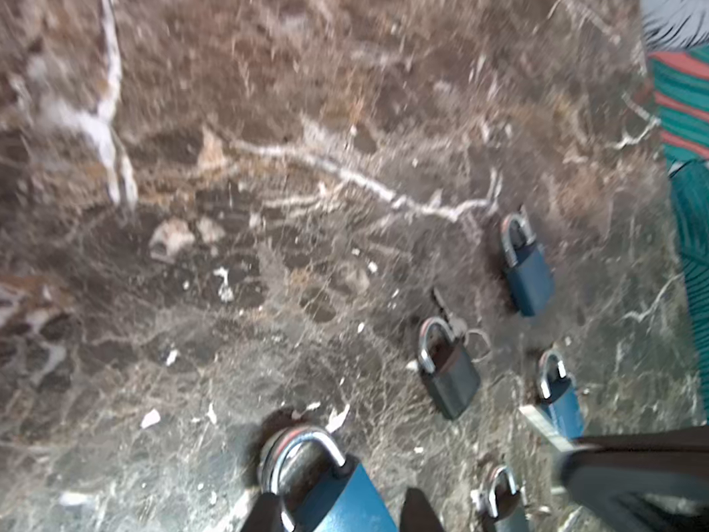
i need the depth for the surface at (556, 316)
Reply in plain English.
The depth is 13.7 inches.
8 inches — is the surface at (516, 259) closer than that to the camera? Reply YES or NO.
NO
I want to know how far the surface at (556, 316) is from the surface at (679, 336). Reply in plain English.
Somewhere around 11.5 inches.
Which lies at a shorter distance from the camera: the surface at (679, 336) or the surface at (330, 360)? Reply in plain English.
Looks like the surface at (330, 360).
